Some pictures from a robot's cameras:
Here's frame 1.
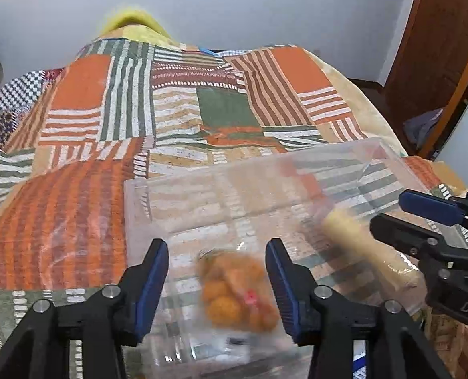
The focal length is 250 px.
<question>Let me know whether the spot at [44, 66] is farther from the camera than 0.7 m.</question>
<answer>Yes</answer>
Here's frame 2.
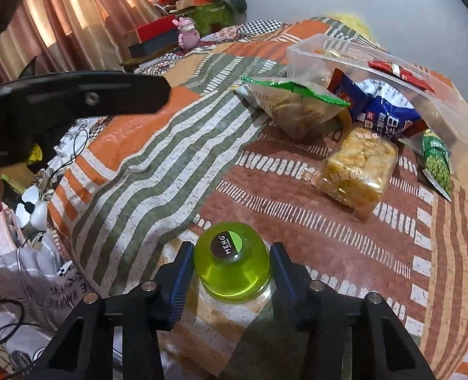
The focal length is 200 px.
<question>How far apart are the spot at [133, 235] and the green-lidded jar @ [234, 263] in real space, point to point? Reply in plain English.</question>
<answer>Approximately 0.08 m.</answer>
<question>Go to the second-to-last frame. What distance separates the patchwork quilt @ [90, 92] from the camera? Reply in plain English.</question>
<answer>Approximately 0.42 m.</answer>
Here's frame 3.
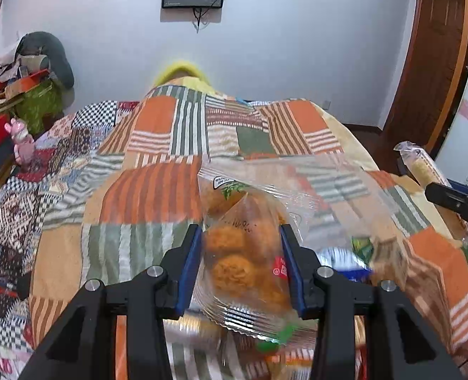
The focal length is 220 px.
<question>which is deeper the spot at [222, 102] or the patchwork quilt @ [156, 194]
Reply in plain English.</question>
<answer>The spot at [222, 102] is deeper.</answer>
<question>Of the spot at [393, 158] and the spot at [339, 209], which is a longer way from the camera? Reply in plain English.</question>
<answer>Looks like the spot at [393, 158].</answer>
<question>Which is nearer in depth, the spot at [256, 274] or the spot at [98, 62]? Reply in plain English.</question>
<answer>The spot at [256, 274] is nearer the lens.</answer>
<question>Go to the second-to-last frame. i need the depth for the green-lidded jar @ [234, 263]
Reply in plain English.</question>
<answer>Maybe 0.09 m.</answer>
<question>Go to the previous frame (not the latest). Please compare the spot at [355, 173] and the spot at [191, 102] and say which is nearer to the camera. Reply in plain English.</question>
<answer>the spot at [355, 173]</answer>
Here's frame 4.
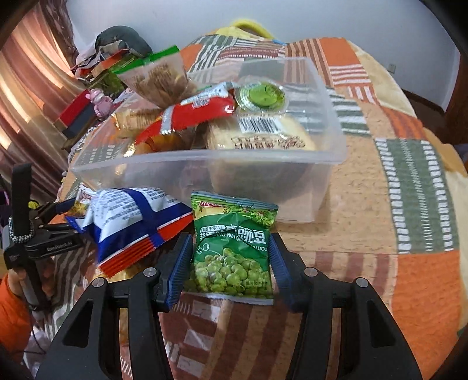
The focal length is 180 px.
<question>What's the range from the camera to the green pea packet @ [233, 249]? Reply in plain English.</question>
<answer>0.10 m from the camera.</answer>
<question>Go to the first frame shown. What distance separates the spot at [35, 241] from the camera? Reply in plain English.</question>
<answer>About 0.17 m from the camera.</answer>
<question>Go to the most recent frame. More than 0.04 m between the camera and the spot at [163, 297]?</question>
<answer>Yes</answer>
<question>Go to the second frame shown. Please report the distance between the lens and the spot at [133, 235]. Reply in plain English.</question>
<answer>0.13 m or so.</answer>
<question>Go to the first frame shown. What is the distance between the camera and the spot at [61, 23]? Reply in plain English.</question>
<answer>Around 0.86 m.</answer>
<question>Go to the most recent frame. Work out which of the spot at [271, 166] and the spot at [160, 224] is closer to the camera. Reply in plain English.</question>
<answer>The spot at [271, 166] is nearer.</answer>
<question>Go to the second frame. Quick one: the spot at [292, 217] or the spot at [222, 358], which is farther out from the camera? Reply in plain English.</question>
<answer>The spot at [292, 217] is further.</answer>
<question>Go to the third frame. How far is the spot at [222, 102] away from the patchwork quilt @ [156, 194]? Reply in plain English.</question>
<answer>The distance is about 0.57 m.</answer>
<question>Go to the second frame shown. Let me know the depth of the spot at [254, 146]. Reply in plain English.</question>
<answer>0.19 m from the camera.</answer>
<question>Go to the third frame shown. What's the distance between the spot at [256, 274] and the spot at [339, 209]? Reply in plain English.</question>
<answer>roughly 0.32 m</answer>
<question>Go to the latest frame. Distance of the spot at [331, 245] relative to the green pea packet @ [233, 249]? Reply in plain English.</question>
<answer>I'd say 0.07 m.</answer>
